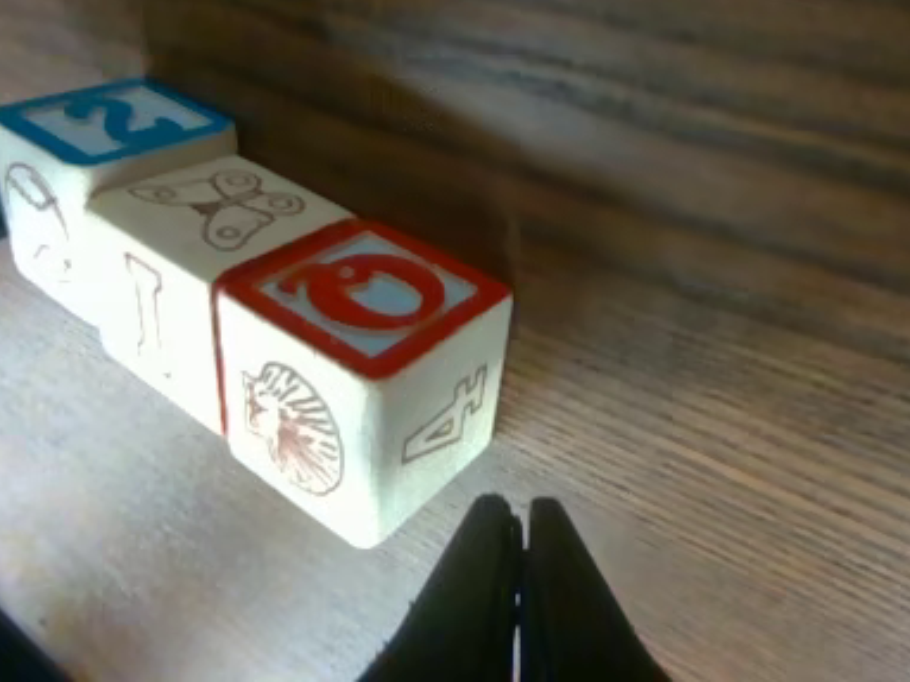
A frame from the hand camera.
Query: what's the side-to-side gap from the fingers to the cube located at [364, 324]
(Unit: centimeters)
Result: left 1.9 cm
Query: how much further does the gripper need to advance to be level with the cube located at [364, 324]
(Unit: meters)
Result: 0.014 m
